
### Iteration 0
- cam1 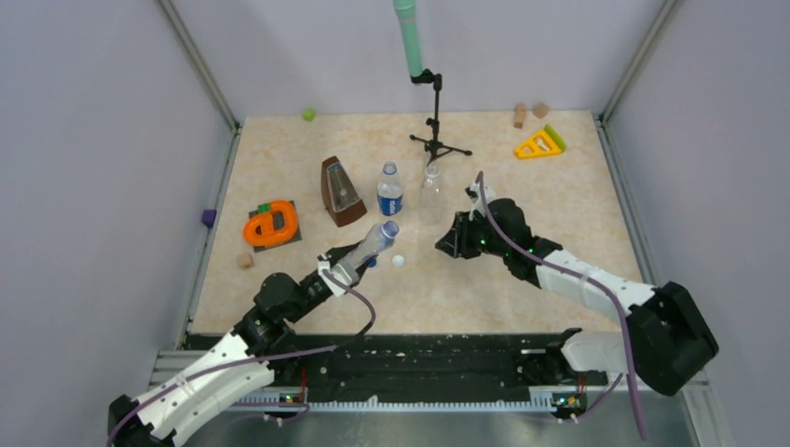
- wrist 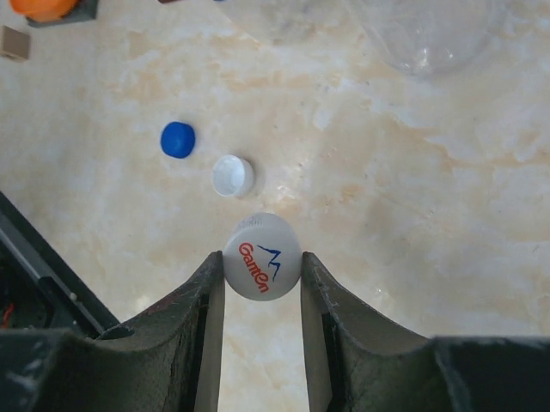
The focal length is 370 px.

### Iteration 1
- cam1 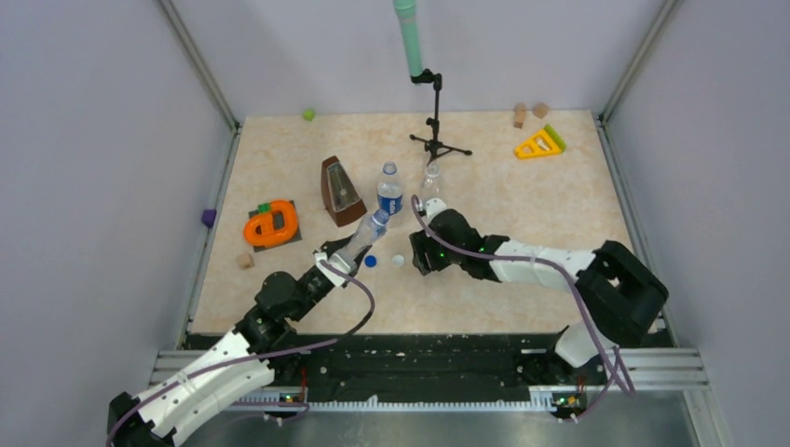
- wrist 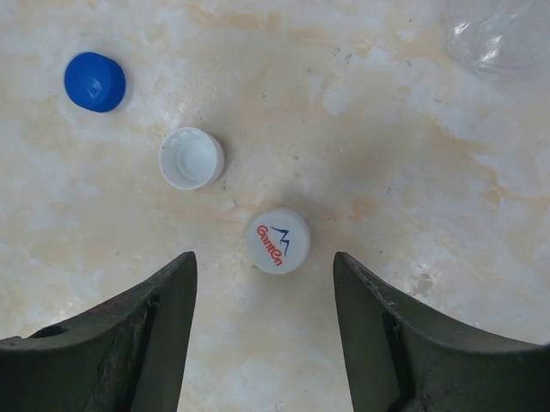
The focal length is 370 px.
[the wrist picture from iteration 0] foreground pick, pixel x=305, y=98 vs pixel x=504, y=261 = pixel x=504, y=261
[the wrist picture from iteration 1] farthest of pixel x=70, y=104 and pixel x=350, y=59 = pixel x=70, y=104
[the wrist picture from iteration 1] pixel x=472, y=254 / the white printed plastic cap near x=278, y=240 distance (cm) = 9.3
